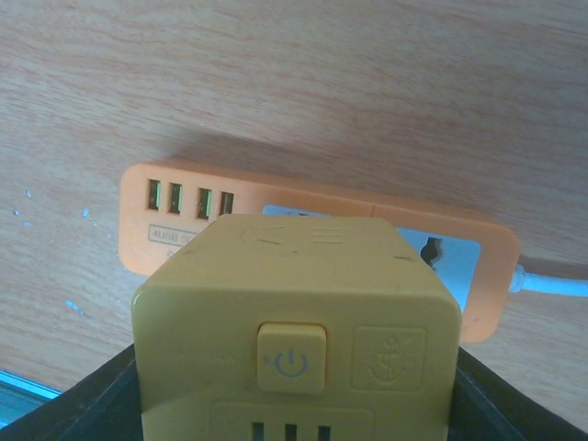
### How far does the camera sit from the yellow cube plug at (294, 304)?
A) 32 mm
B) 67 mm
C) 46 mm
B

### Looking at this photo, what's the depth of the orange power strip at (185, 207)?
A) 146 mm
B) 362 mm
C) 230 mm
A

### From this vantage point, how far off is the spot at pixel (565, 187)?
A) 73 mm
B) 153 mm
B

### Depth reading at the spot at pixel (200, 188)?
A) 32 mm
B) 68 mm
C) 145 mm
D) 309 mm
C

